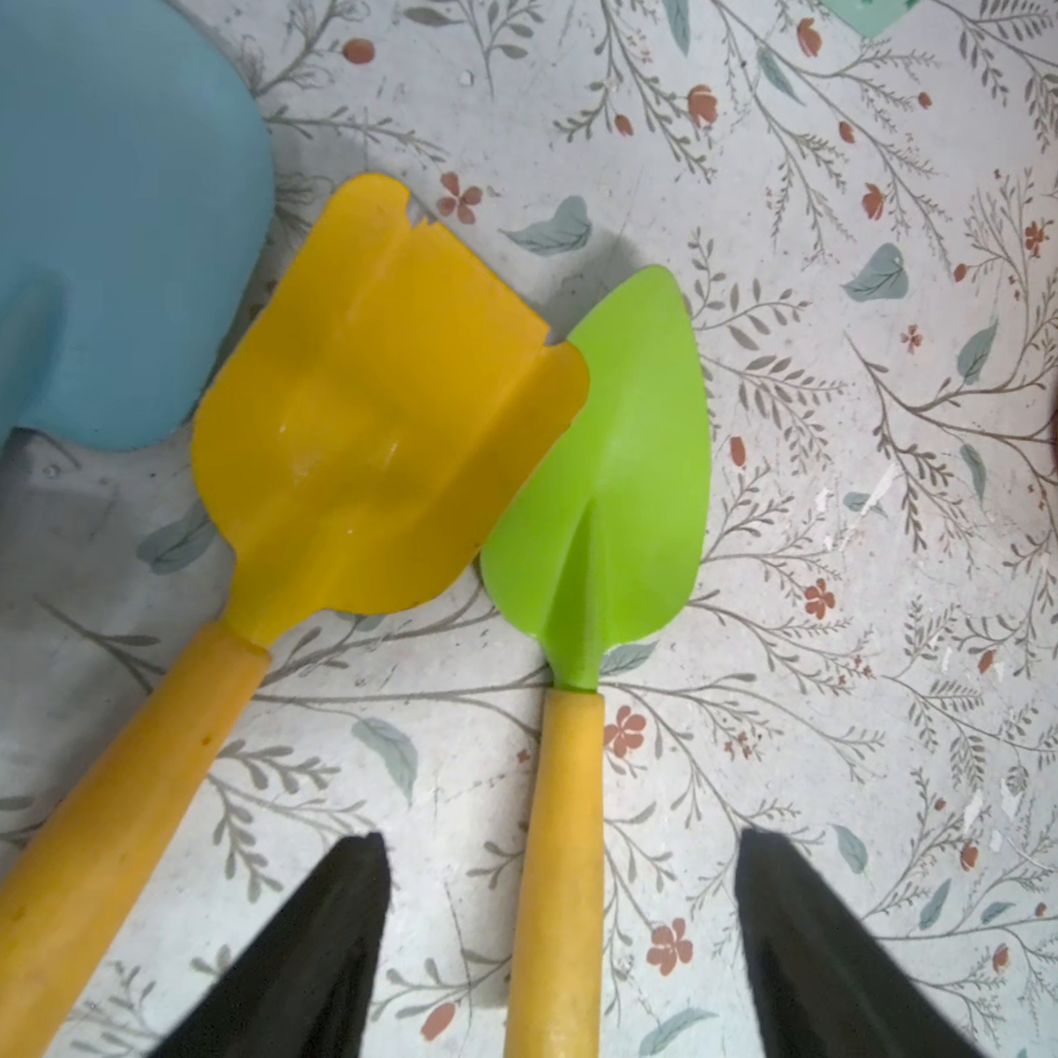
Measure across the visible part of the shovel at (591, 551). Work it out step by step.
Actual size ≈ 16.2 cm
Edge pixels: (519, 901), (651, 267)
Size in the image = √((651 − 519)² + (901 − 267)²) = 648 px
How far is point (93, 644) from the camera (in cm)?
13.0
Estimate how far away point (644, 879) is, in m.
0.189
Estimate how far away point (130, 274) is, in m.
0.122
